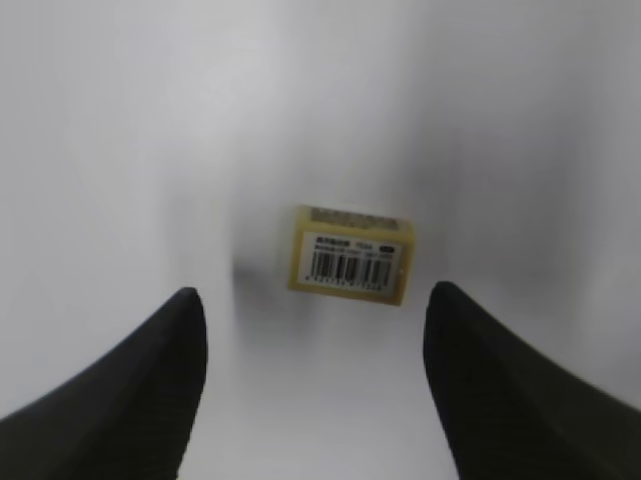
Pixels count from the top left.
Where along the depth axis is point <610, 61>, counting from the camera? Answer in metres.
0.119 metres
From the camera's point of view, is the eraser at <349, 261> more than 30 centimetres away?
no
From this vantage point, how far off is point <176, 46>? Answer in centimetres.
11.9 centimetres
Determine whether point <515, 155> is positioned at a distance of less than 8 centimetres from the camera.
no
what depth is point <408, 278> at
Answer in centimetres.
14.1 centimetres
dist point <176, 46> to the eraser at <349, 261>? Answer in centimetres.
6.8 centimetres
